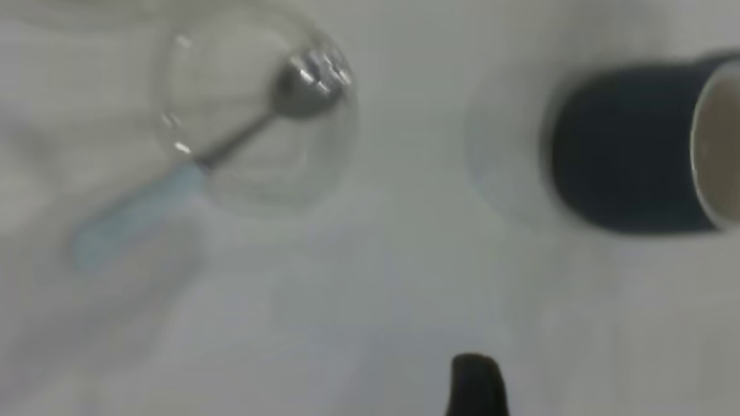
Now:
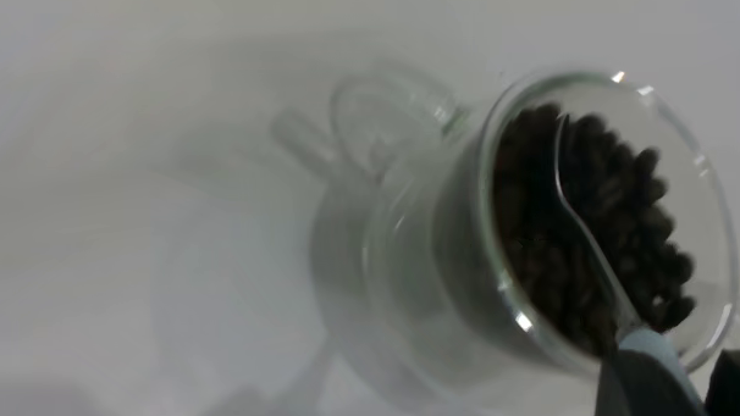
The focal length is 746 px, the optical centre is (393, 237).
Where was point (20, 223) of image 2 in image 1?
out of view
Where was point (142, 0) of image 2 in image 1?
out of view
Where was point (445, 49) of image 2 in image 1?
out of view
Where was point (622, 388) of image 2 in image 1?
on the gripper
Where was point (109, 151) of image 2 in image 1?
out of view
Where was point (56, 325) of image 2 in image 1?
out of view
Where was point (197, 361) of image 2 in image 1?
out of view
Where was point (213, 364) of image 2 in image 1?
out of view
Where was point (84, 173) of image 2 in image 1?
out of view
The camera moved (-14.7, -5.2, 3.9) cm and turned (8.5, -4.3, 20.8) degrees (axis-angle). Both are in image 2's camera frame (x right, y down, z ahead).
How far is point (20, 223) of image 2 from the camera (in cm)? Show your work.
Same point in image 1: out of view, so can't triangulate
Depth by eye ≈ 20.9 cm
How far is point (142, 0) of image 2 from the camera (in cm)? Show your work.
Same point in image 1: out of view, so can't triangulate
Depth by eye ≈ 24.3 cm
